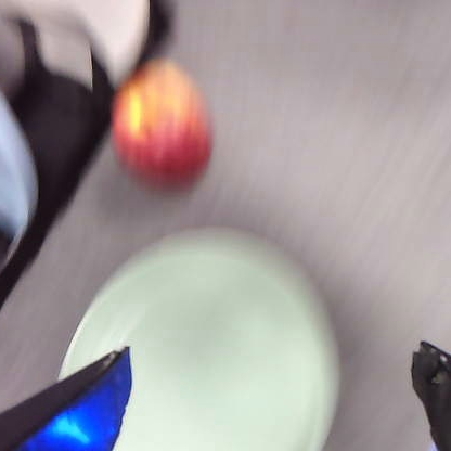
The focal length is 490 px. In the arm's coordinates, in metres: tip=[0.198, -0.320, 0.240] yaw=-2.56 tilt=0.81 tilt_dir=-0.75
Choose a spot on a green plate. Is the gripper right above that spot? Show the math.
Green plate: at (224, 325)
Where the gripper would land: (355, 432)
Offset right in the picture: about -0.091 m
Offset up in the picture: about 0.078 m
Picture right, in the arm's axes = (cos(yaw), sin(yaw)) = (cos(-2.56), sin(-2.56)) = (-0.836, -0.549)
Picture up, in the arm's axes = (-sin(yaw), cos(yaw)) = (0.549, -0.836)
Move = offset right * picture right + offset up * picture up = -0.091 * (-0.836, -0.549) + 0.078 * (0.549, -0.836) = (0.119, -0.015) m
Target = tip + move = (0.198, -0.320) + (0.119, -0.015) = (0.317, -0.335) m
Distance to move = sqrt(0.119^2 + (-0.015)^2) = 0.120 m
Lined up (within 0.02 m)? 0.120 >= 0.02, so no
